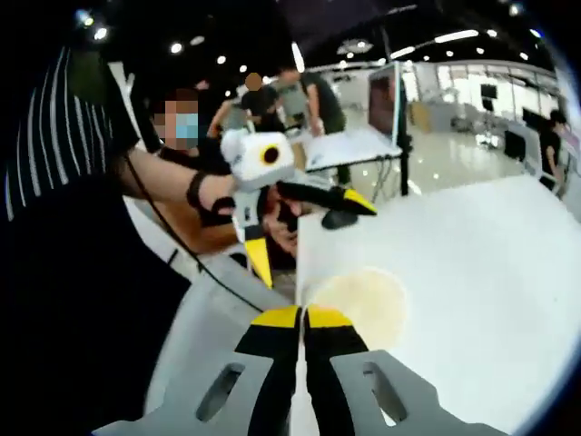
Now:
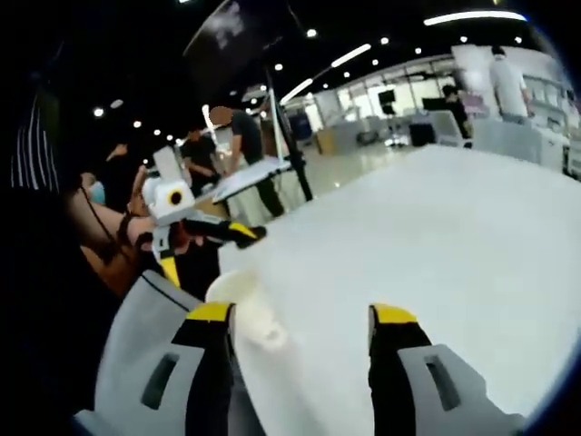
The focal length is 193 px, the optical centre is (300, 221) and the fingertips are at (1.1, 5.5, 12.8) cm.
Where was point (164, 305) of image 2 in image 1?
[232, 305]
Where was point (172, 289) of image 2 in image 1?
[248, 284]
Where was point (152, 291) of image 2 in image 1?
[218, 289]
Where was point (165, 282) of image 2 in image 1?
[240, 275]
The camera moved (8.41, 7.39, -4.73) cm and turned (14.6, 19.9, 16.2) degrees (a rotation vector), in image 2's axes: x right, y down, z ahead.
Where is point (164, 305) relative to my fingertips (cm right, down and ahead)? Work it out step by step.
In image 1: (232, 305)
Lens distortion: too large to triangulate
Depth ≈ 21.3 cm
Right of the camera ≈ -20.1 cm
Down from the camera ≈ 12.5 cm
Offset = (right, down, depth) - fingertips = (-20.1, 12.5, 21.3) - (1.1, 5.5, 12.8) = (-21.2, 7.0, 8.5) cm
Would the fingertips close on that exact spot? no
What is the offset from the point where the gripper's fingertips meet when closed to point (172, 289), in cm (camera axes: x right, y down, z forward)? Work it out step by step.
In image 1: (248, 284)
Lens distortion: too large to triangulate
Depth ≈ 24.7 cm
Right of the camera ≈ -20.5 cm
Down from the camera ≈ 10.9 cm
Offset = (right, down, depth) - fingertips = (-20.5, 10.9, 24.7) - (1.1, 5.5, 12.8) = (-21.6, 5.4, 11.9) cm
Would the fingertips close on that exact spot? no
